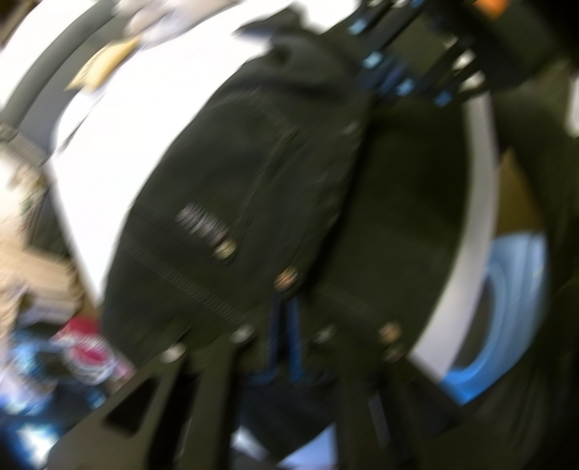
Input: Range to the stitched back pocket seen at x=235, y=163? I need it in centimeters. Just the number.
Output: 15.6
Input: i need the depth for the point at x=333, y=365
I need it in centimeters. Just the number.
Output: 6.2
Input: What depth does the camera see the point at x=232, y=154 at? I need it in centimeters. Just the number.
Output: 15.7
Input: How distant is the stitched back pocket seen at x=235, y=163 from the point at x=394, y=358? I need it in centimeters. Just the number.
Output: 15.4
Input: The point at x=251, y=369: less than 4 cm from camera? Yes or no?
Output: No
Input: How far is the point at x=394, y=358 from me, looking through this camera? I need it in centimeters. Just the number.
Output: 6.2
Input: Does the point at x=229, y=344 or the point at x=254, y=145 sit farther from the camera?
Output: point at x=254, y=145
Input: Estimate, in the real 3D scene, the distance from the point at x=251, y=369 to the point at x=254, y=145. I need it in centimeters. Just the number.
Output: 14.7
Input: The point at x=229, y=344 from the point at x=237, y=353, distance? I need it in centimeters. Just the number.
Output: 0.4
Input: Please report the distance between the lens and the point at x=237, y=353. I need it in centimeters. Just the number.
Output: 7.0
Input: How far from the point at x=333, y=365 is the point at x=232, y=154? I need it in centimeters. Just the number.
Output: 15.1
